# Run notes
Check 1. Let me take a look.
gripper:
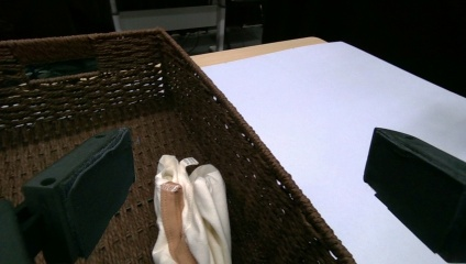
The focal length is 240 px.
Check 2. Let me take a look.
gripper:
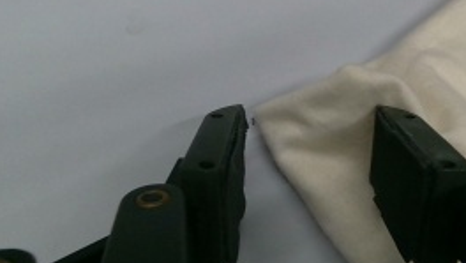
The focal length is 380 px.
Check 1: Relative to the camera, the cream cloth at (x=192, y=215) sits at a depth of 207 mm.
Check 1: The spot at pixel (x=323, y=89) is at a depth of 478 mm.
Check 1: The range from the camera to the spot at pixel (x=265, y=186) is 178 mm.
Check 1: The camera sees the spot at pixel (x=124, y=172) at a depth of 84 mm.
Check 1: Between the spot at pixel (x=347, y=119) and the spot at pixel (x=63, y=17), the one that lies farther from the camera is the spot at pixel (x=63, y=17).
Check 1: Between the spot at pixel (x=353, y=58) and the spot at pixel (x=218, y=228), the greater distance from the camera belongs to the spot at pixel (x=353, y=58).
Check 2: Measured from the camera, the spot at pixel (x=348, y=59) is 122 mm away.
